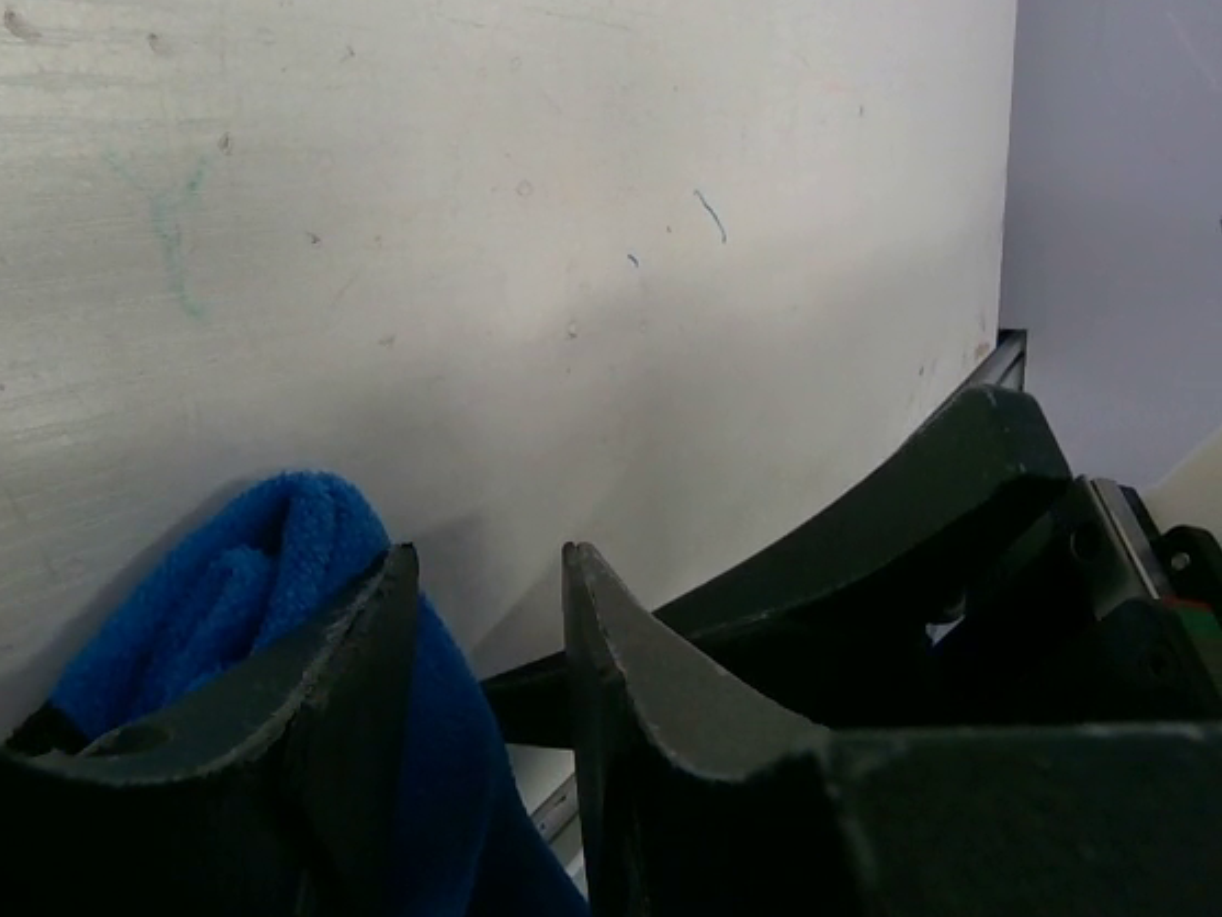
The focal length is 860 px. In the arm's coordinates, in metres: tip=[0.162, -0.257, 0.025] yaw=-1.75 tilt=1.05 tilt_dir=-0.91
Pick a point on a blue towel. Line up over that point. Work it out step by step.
Blue towel: pixel (474, 869)
Spot straight below the gripper: (397, 533)
Offset right in the image: about -0.011 m (measured parallel to the ground, though from here the point appears right of the landing spot)
Offset up in the image: about -0.050 m
Image right, in the arm's axes = (cos(yaw), sin(yaw)) = (cos(-1.75), sin(-1.75)) = (-0.178, -0.984)
Image up, in the arm's axes = (-sin(yaw), cos(yaw)) = (0.984, -0.178)
Move = offset right * image right + offset up * image up = -0.011 * (-0.178, -0.984) + (-0.050) * (0.984, -0.178) = (-0.047, 0.020) m
New position = tip + move = (0.162, -0.257) + (-0.047, 0.020) = (0.115, -0.237) m
Distance to move = sqrt((-0.047)^2 + 0.020^2) = 0.051 m
Already lined up (within 0.02 m)? 0.051 >= 0.02, so no
